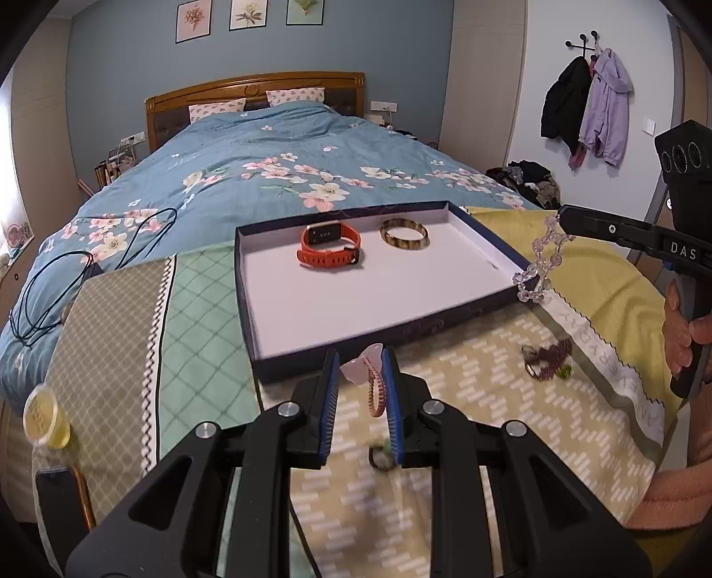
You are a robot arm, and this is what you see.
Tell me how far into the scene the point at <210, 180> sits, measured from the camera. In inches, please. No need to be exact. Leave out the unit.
24
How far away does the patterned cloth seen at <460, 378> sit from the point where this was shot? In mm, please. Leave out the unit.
193
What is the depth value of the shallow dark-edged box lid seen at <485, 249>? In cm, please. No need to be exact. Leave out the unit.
33
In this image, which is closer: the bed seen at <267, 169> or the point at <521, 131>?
bed seen at <267, 169>
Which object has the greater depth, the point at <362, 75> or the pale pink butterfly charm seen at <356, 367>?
point at <362, 75>
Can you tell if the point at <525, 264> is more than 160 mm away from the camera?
Yep
